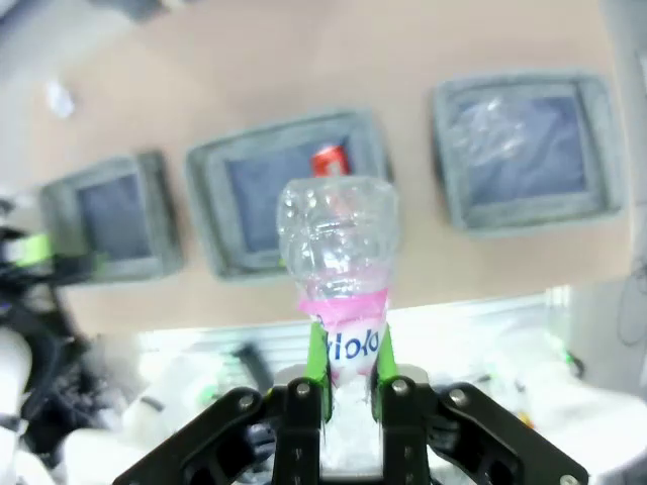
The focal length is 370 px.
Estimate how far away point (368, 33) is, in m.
0.50
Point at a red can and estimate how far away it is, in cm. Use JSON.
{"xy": [329, 161], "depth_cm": 51.3}
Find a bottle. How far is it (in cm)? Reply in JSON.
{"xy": [338, 221], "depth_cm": 12.1}
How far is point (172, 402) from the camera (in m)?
0.74
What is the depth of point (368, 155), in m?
0.54
